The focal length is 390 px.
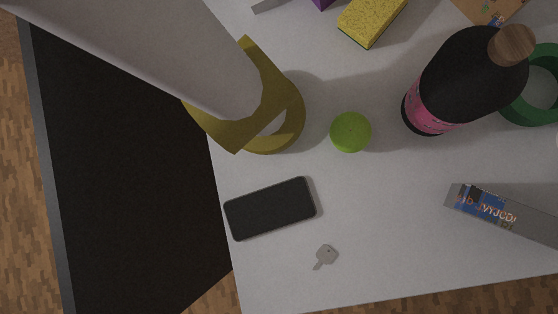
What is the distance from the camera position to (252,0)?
24.90 inches

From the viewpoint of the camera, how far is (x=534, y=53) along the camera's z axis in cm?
54.4

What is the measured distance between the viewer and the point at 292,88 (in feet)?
1.502

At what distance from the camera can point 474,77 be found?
1.137 feet

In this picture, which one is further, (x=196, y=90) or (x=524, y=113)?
(x=524, y=113)

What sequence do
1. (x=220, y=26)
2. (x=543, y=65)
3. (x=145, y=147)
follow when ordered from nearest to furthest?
(x=220, y=26)
(x=543, y=65)
(x=145, y=147)

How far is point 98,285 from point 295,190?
339 millimetres

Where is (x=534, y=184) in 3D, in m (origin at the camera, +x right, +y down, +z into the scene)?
(0.383, 0.041, 0.580)

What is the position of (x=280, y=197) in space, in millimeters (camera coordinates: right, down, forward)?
(3, 66, 635)

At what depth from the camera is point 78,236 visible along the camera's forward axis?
57.8 centimetres

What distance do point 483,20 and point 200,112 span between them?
443mm

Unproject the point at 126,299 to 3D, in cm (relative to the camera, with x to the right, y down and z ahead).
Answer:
(-25.9, 24.3, 65.7)

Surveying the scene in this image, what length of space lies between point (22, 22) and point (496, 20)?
69.3 cm

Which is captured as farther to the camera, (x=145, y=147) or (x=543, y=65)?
(x=145, y=147)

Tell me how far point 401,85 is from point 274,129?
21.8 centimetres

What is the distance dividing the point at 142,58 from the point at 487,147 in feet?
1.762

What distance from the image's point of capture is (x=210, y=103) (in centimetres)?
36.6

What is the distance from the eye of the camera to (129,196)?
28.90 inches

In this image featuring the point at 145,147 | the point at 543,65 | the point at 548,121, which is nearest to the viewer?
the point at 548,121

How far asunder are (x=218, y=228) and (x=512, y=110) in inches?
33.62

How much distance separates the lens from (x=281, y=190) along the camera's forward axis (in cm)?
63.5

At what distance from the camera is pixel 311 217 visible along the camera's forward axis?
626mm
